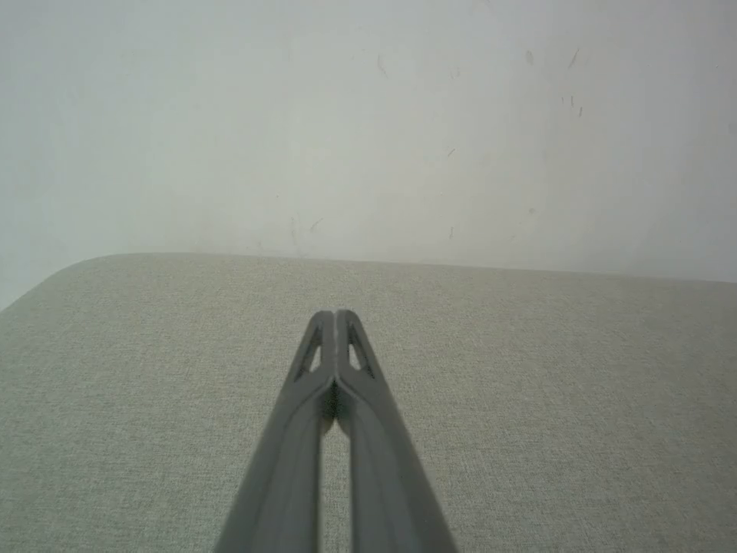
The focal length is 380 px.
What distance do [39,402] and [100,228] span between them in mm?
443

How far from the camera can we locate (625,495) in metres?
0.228

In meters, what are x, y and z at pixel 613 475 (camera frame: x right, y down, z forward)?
(0.150, 0.121, 0.238)

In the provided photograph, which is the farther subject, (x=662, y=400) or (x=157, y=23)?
(x=157, y=23)

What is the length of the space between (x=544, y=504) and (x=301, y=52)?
54.7cm

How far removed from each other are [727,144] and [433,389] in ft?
2.228

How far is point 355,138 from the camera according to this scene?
56.0 centimetres

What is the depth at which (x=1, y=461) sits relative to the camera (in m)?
0.213

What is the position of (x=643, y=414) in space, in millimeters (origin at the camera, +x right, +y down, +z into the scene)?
(197, 99, 279)

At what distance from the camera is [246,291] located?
39.7cm

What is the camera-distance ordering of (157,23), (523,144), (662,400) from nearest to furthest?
(662,400)
(157,23)
(523,144)

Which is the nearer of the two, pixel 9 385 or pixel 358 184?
pixel 9 385

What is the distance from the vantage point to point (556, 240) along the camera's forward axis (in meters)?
0.670

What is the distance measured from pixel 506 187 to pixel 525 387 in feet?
1.331

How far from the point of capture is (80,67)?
48.3 centimetres

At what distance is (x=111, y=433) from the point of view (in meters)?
0.233

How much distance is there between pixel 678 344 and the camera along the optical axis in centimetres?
36.1

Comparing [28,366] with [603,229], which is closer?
[28,366]

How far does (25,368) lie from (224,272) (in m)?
0.204

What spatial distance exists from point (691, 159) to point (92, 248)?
3.275 ft

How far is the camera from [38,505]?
0.195 meters

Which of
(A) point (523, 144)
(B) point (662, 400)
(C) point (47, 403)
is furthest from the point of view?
(A) point (523, 144)

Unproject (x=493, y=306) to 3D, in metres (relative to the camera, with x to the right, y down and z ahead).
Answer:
(0.127, 0.030, 0.397)
